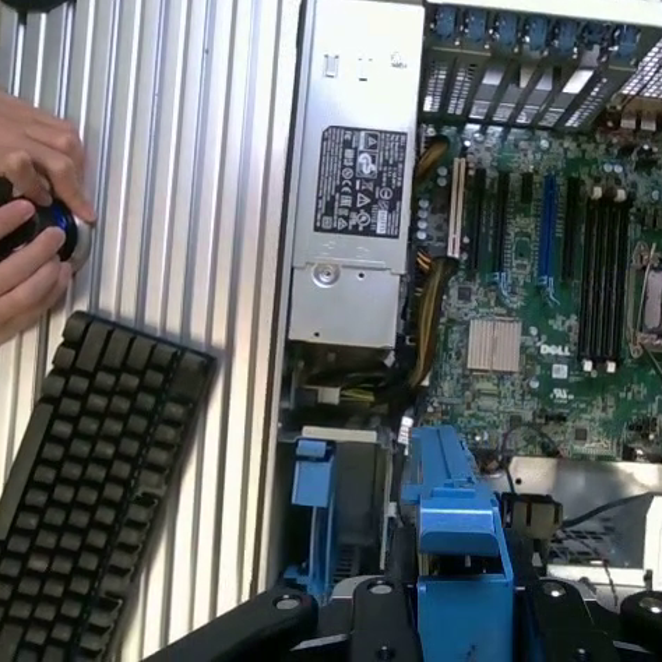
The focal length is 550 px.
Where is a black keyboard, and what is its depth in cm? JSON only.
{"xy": [77, 481], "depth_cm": 44.5}
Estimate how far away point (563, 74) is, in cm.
39.7
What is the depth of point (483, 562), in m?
0.11
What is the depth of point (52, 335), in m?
0.48
